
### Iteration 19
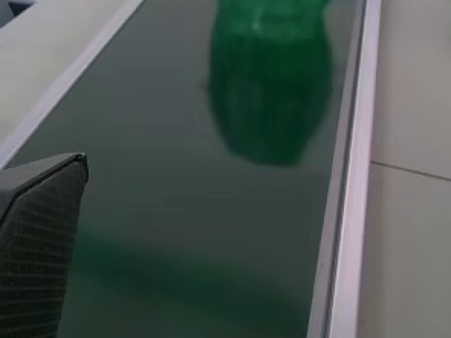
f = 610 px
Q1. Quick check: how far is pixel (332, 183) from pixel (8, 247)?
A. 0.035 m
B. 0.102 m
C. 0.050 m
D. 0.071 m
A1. B.


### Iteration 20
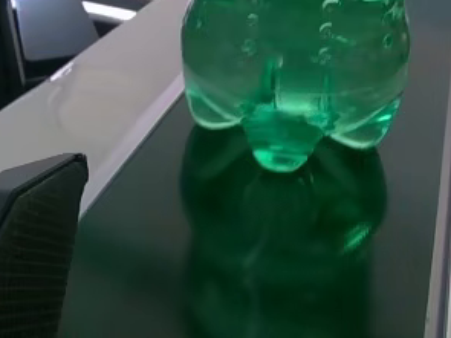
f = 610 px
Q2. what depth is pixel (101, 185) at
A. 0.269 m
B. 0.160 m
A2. B.

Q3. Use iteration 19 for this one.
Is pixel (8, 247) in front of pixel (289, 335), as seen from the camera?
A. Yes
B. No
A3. A.

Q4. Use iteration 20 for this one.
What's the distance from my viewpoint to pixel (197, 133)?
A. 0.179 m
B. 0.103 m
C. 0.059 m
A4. A.

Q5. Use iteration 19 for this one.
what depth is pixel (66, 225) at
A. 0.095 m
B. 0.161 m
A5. A.

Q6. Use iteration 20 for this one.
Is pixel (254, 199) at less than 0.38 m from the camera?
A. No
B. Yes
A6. B.

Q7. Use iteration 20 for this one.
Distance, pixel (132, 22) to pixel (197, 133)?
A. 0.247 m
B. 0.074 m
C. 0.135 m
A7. A.

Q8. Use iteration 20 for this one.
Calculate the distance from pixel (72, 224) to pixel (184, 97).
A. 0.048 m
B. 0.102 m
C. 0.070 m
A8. B.

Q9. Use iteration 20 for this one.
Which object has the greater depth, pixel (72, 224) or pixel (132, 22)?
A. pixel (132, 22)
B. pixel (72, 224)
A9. A.

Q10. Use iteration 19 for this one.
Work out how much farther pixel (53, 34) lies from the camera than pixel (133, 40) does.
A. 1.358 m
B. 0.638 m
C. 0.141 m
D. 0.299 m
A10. C.

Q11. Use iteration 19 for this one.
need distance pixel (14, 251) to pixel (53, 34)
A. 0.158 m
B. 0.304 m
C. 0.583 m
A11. B.

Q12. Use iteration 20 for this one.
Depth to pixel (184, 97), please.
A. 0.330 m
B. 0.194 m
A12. B.

